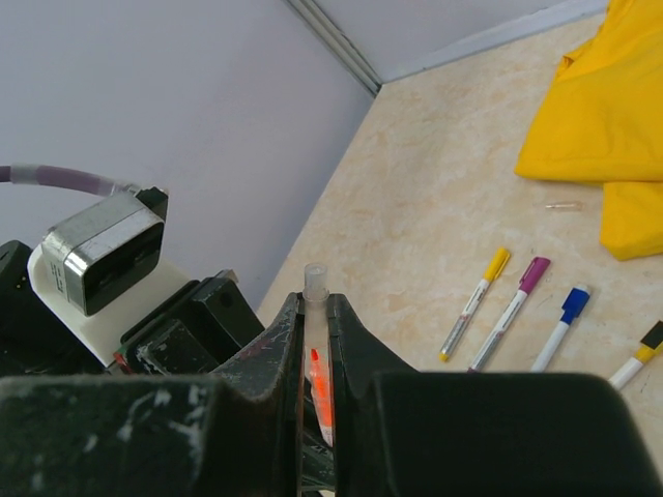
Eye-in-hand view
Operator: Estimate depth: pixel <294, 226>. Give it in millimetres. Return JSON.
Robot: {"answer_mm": 870}
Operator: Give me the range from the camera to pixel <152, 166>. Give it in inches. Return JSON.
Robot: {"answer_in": 27.8}
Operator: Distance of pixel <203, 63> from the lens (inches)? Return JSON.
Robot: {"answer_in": 29.0}
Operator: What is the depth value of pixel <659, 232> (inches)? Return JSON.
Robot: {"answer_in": 12.5}
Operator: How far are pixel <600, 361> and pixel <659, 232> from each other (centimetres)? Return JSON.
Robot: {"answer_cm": 11.4}
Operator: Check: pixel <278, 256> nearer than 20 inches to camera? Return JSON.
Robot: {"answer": false}
